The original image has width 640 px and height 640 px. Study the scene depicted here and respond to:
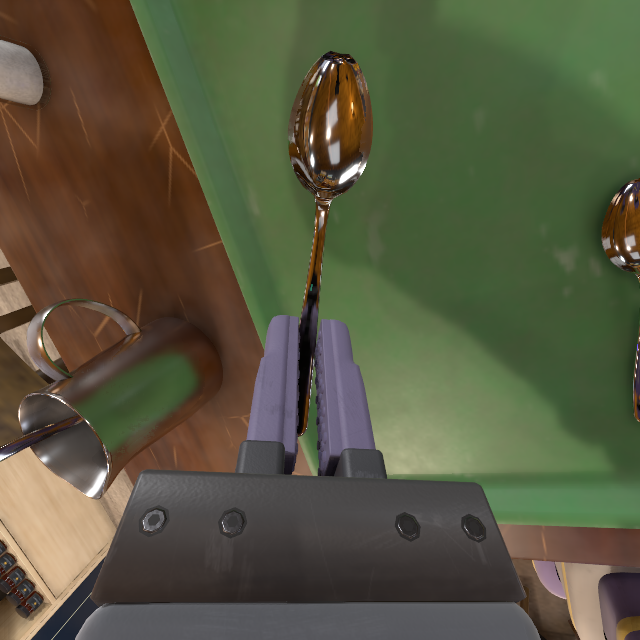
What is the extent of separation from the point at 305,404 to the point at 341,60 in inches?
4.87

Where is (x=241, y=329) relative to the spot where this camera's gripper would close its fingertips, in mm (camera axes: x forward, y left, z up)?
(141, 58, -2)

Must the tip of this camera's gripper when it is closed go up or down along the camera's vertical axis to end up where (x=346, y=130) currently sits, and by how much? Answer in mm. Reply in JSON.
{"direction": "up", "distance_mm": 72}

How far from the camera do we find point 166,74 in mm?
197

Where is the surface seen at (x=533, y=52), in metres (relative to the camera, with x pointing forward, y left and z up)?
(0.159, -0.101, 0.126)

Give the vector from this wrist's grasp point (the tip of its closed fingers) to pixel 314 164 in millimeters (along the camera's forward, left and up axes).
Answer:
(-10, -3, 61)

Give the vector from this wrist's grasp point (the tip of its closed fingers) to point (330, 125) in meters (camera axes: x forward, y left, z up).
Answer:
(-0.011, -0.009, 0.074)

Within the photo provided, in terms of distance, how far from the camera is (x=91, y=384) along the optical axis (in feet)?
0.678

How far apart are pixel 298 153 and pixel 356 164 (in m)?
0.021

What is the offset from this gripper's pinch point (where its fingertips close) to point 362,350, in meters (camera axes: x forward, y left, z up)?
(0.110, -0.035, -0.016)

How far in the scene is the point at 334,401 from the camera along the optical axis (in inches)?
3.76

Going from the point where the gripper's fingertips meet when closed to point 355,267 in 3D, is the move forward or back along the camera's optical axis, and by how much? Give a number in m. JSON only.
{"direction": "forward", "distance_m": 0.091}

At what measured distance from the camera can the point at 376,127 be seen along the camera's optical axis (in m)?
0.190

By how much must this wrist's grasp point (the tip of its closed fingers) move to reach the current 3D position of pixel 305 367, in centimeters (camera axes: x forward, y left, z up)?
(0.4, 0.1, -1.3)

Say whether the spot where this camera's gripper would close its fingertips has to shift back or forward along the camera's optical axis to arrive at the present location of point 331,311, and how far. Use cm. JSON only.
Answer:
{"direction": "forward", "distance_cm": 10.7}

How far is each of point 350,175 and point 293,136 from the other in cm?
2.3

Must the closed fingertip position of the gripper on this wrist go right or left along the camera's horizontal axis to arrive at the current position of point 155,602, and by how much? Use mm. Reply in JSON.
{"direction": "left", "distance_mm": 19}

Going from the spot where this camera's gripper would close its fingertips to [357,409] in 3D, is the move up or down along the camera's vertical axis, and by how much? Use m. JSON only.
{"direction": "down", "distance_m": 0.019}

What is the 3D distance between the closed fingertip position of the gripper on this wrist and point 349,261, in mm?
104

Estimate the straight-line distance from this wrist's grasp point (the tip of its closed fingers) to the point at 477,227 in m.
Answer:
0.127
